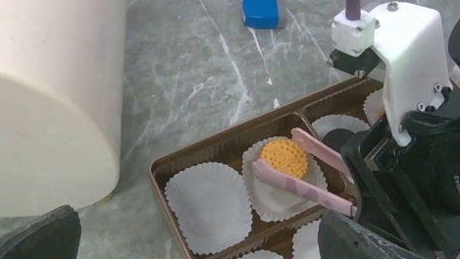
Turn the image a quarter turn counterclockwise. Which of the orange round cookie or the small blue cube located at (263,10) would then be further left?
Options: the orange round cookie | the small blue cube
the small blue cube
If the gripper ignored the item closer to the image's top edge, which of the small blue cube located at (263,10) or the orange round cookie would it pick?
Options: the small blue cube | the orange round cookie
the orange round cookie
Should a hand pushing the small blue cube located at (263,10) toward the gripper rest on its left side, camera's view?
Options: no | yes
no
